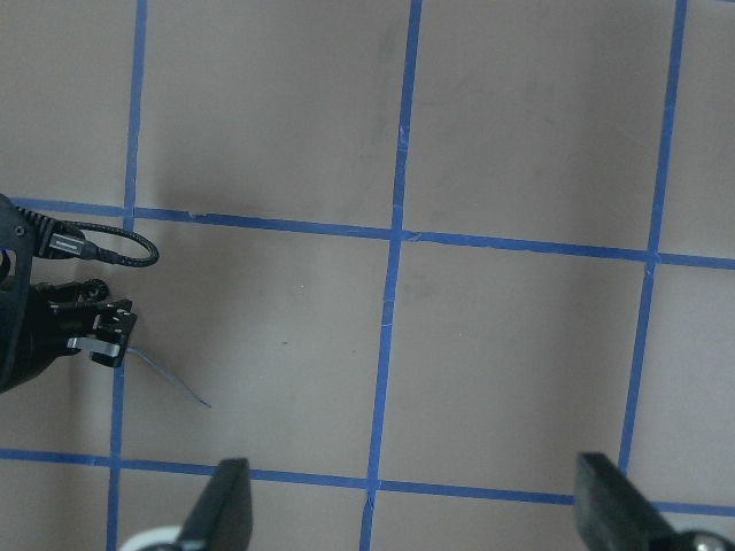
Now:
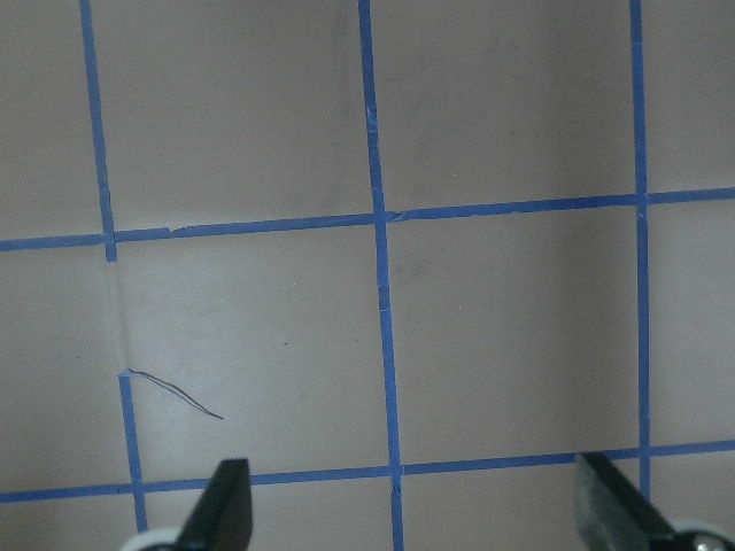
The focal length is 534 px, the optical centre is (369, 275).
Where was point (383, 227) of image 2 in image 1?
[397, 245]
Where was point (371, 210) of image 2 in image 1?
[389, 226]
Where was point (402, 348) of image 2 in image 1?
[397, 365]
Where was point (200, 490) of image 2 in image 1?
[176, 474]
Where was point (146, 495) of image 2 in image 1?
[122, 471]
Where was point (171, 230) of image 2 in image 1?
[191, 214]
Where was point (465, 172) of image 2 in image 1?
[486, 204]
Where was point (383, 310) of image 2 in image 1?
[384, 325]
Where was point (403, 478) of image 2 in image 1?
[379, 493]
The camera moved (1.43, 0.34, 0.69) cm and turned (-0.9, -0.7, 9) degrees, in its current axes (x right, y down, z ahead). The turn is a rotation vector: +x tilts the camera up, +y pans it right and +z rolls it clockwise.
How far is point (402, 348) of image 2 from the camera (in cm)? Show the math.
Match in image 1: (397, 365)
Lens distortion: small
Corrected for the turn = (397, 365) rotated by (0.9, 0.7, -9) degrees = (417, 351)
Shift in x = 417 - 402 = 15 px
Pixels from centre = 417 - 369 = 48 px
Depth = (focal length * move right - pixels from centre * move ahead) / shift = (534 * 1.43 - 48 * 0.69) / 15 = (763.62 - 33.12) / 15 = 730.5 / 15 = 48.7 cm
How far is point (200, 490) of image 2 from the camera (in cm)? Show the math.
Match in image 1: (176, 474)
Lens distortion: small
Corrected for the turn = (176, 474) rotated by (0.9, 0.7, -9) degrees = (217, 491)
Shift in x = 217 - 200 = 17 px
Pixels from centre = 217 - 369 = -152 px
Depth = (focal length * move right - pixels from centre * move ahead) / shift = (534 * 1.43 - (-152) * 0.69) / 17 = (763.62 - (-104.88)) / 17 = 868.5 / 17 = 51.1 cm
